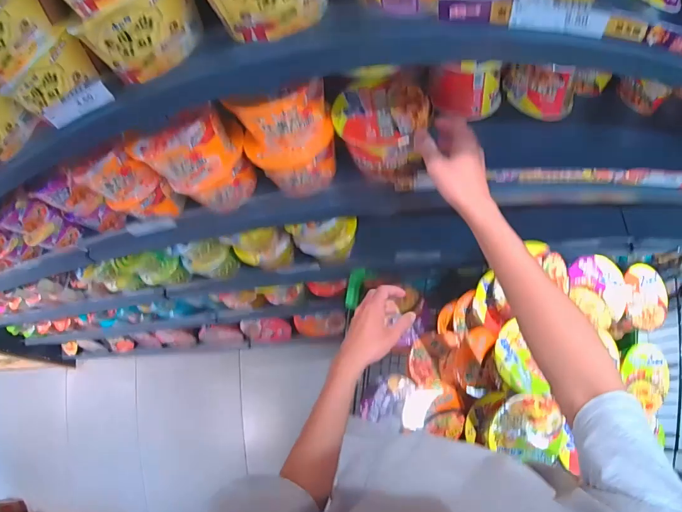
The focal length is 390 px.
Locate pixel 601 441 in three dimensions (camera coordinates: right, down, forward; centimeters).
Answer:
(21.9, 15.2, 24.4)

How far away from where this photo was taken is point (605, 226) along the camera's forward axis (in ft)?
2.61

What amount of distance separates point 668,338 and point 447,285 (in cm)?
58.6

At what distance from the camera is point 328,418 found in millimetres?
444

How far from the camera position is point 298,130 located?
48.0cm

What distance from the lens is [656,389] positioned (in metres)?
0.54

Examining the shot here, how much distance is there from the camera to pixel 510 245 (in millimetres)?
371

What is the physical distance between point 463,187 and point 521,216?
1.603 ft

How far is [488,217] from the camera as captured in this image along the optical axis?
38.9 cm

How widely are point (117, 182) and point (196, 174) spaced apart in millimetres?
135

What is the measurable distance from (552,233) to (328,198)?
0.53m

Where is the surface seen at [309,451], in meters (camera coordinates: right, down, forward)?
(-0.043, 0.233, 0.422)

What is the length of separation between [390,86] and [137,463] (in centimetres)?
192.0

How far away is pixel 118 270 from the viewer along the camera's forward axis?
80.3 centimetres

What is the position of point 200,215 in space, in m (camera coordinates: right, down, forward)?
(-0.251, -0.077, 0.655)

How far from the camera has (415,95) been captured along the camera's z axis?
1.680 ft

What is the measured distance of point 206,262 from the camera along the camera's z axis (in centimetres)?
84.1
